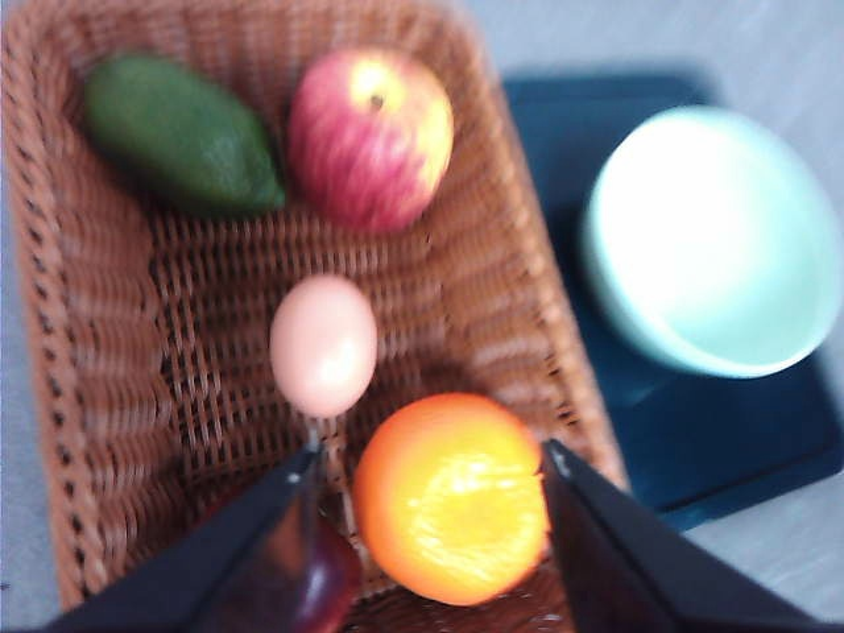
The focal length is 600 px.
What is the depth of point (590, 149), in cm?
36.4
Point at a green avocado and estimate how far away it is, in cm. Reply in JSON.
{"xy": [185, 132], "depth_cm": 23.1}
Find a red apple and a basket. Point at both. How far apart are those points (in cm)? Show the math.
Red apple: at (369, 140), depth ≈ 23.3 cm
Basket: at (104, 330), depth ≈ 22.3 cm
Difference across the image ≈ 12.1 cm
Depth difference = 23.3 − 22.3 = 1.0 cm
Distance = √(difference across the image² + depth difference²) = √(12.1² + 1.0²) = 12.1 cm
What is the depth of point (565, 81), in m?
0.369
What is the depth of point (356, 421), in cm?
27.6
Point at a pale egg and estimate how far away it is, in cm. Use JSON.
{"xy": [325, 343], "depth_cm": 23.8}
